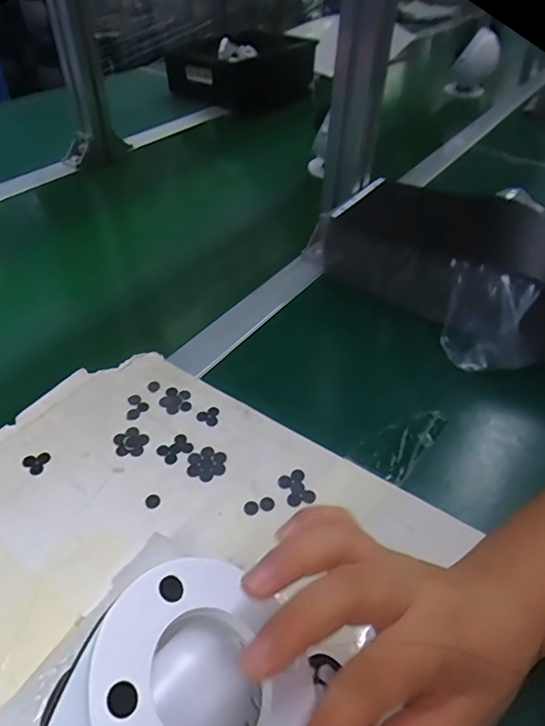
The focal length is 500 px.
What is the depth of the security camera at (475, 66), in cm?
114.3
